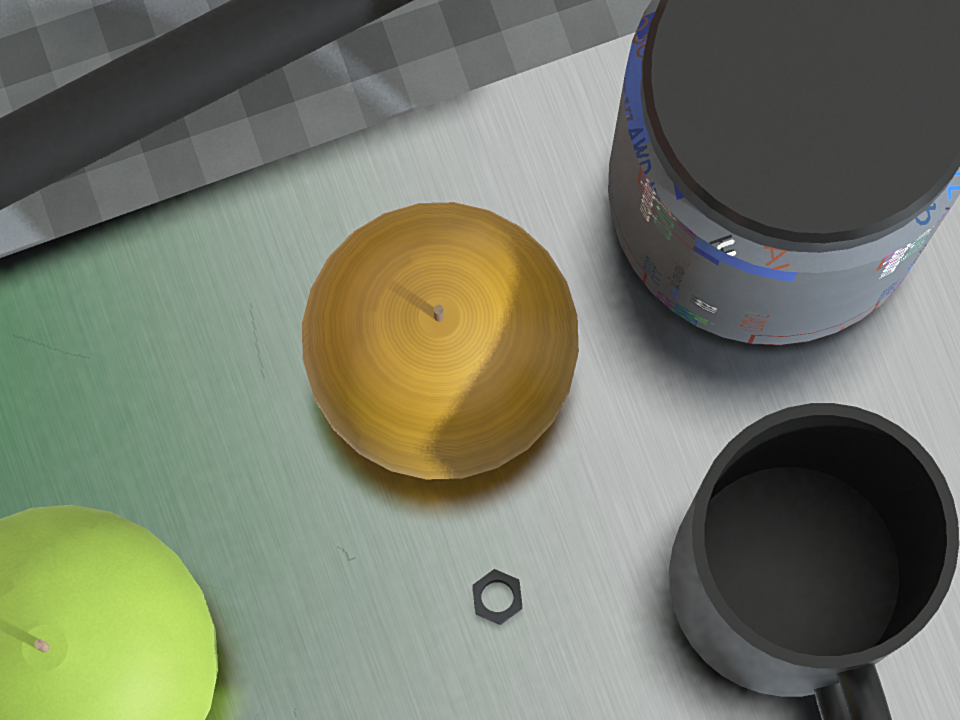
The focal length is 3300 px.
Input: distance camera the nut at pixel [505, 580]
Reply in plain English.
Output: The nut at pixel [505, 580] lies at roughly 891 mm from the camera.
Input: the depth at the spot at pixel [645, 55]? Reply in plain English.
Output: The image puts the spot at pixel [645, 55] at a depth of 795 mm.
Input: how far is it the spot at pixel [828, 395] to the nut at pixel [505, 580]
Reply in plain English.
Output: Going straight from the spot at pixel [828, 395] to the nut at pixel [505, 580] covers 103 mm.
Input: Based on this photo, what's the distance between the spot at pixel [648, 665] and the spot at pixel [461, 608]? Reply in plain English.
Output: distance from the spot at pixel [648, 665] to the spot at pixel [461, 608] is roughly 53 mm
Input: What's the 3D distance the spot at pixel [894, 445] to the spot at pixel [719, 343]? Reply in plain English.
Output: A straight line from the spot at pixel [894, 445] to the spot at pixel [719, 343] would be 104 mm long.
Input: Estimate depth: the spot at pixel [719, 343]. Reply in plain English.
Output: From the lens, the spot at pixel [719, 343] is about 909 mm away.
Input: Could you tell me how far apart the spot at pixel [645, 55] and the spot at pixel [279, 259] really are? Reply in plain English.
Output: Taking depth into account, the spot at pixel [645, 55] and the spot at pixel [279, 259] are 158 mm apart.
Input: What's the depth to the spot at pixel [648, 665]? Reply in plain English.
Output: The distance between the lens and the spot at pixel [648, 665] is 894 mm.
